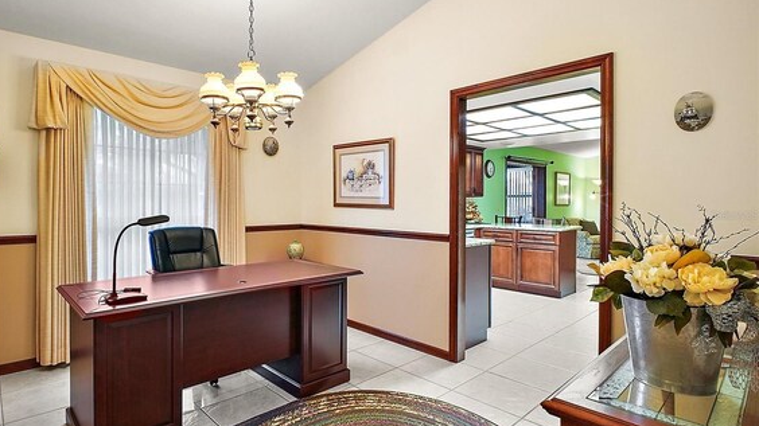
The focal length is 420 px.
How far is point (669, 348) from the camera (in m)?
1.120
